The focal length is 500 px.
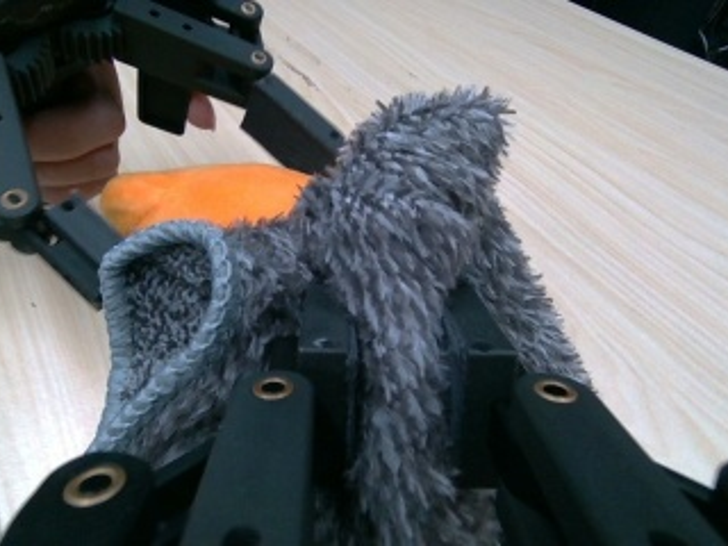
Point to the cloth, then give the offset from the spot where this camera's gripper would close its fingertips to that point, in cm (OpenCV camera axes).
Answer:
(412, 205), offset (0.5, -1.7, -3.3)

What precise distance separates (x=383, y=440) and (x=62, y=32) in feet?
0.51

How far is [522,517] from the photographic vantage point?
62mm

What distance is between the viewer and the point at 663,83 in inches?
17.05

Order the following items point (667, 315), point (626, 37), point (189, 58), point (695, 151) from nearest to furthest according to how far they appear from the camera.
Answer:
point (189, 58) < point (667, 315) < point (695, 151) < point (626, 37)

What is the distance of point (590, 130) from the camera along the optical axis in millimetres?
375

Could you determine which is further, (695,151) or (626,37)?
(626,37)

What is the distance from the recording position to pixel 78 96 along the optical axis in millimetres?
172

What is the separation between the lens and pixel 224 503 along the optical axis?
47 millimetres

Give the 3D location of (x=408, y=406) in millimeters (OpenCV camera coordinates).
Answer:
(6, 20, 73)

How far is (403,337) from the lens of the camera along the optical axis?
7.7cm

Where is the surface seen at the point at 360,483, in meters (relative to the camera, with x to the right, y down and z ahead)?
(-0.001, 0.031, 0.073)

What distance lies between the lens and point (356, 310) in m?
0.08

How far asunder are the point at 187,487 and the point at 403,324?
0.126ft

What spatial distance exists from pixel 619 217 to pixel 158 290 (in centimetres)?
29.5

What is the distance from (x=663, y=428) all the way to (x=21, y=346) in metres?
0.29

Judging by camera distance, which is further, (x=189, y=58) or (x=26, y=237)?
(x=189, y=58)

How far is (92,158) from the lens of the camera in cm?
18.4
